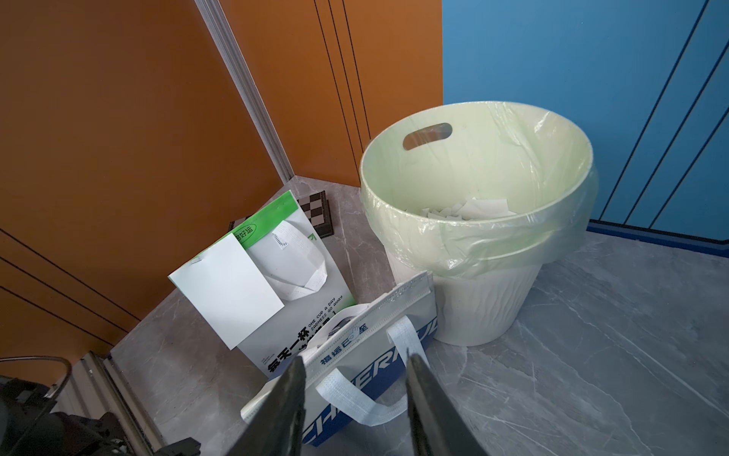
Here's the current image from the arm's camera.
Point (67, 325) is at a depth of 59.4 cm.
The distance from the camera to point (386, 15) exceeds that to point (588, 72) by 9.3 cm.
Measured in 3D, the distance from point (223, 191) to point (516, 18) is 84.1 cm.
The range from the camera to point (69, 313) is 59.2 cm.
